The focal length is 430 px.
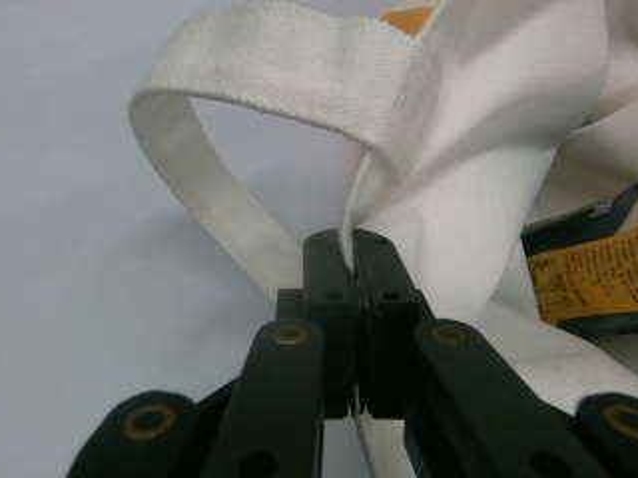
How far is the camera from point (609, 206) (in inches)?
5.59

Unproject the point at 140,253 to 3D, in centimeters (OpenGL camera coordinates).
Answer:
(-7.9, -0.7, -18.9)

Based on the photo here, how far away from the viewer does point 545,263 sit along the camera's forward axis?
162 mm

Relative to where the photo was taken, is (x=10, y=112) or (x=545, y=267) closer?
(x=545, y=267)

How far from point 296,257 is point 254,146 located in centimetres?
6.6

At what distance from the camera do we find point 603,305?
143 mm

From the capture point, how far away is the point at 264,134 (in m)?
0.216

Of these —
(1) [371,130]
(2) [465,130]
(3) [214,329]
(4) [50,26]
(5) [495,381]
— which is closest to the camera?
(5) [495,381]

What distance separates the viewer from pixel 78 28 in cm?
21.3

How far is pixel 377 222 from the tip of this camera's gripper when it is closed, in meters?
0.018

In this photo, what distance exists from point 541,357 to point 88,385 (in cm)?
16.7

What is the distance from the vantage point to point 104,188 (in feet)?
0.634

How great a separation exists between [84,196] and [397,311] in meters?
0.167

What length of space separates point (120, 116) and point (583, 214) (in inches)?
7.90

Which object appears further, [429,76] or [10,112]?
[10,112]

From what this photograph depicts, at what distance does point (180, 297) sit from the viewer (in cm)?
18.8

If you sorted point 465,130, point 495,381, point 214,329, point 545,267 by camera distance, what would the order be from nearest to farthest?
1. point 495,381
2. point 465,130
3. point 545,267
4. point 214,329

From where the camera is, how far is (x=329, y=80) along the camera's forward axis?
0.081m

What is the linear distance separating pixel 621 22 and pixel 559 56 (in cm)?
11.6

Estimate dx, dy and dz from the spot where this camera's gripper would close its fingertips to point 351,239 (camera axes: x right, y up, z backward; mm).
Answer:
(3, 7, 7)

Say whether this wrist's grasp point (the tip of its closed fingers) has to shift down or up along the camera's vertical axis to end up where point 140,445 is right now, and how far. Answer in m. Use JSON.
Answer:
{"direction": "down", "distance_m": 0.018}

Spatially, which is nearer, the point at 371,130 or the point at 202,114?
the point at 371,130

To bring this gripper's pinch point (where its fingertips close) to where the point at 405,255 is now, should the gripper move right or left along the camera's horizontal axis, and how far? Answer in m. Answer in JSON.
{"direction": "right", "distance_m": 0.021}

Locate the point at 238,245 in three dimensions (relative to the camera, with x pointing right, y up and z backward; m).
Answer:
(-0.033, -0.003, -0.174)

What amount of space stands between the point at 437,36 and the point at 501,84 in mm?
32

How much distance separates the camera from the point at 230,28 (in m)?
0.083

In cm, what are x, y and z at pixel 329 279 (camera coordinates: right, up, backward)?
(0.2, -0.8, -8.9)
